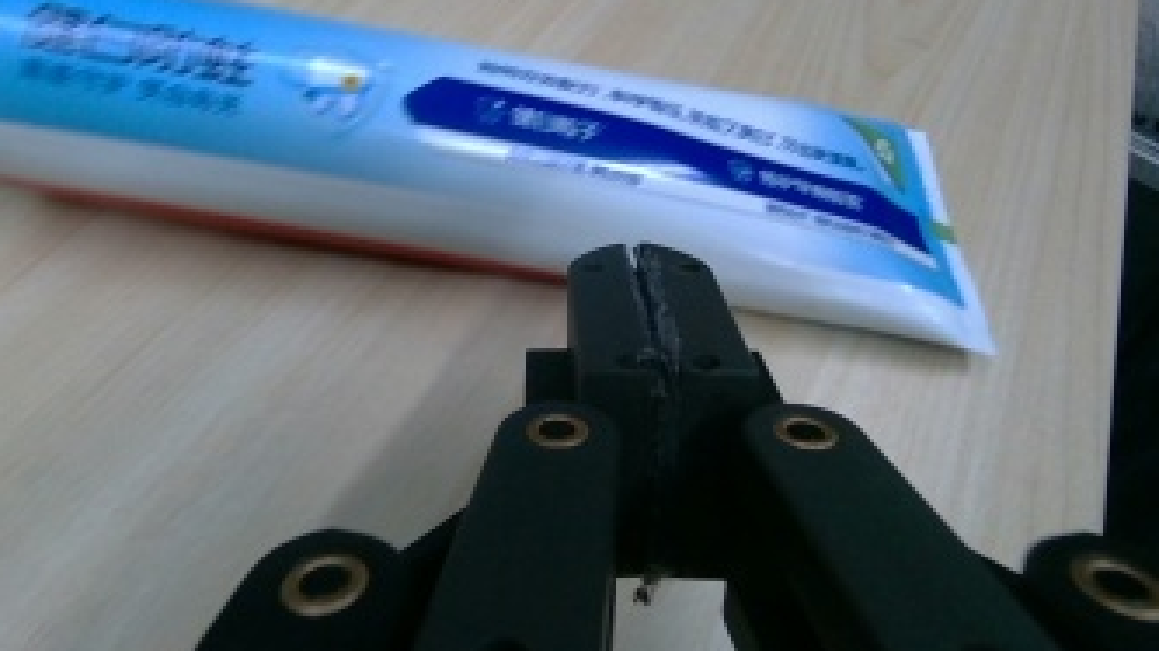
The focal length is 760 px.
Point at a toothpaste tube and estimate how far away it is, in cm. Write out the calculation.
Pixel: (405, 137)
Opposite edges: (399, 251), (438, 38)
Apparent size = √((438 - 399)² + (251 - 38)²) = 217 px
Physical size ≈ 3.8 cm
Depth = focal length × physical size / apparent size = 760 × 3.8 / 217 = 13.3 cm
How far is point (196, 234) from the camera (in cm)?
13.9
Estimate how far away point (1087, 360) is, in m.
0.16
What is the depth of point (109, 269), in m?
0.13
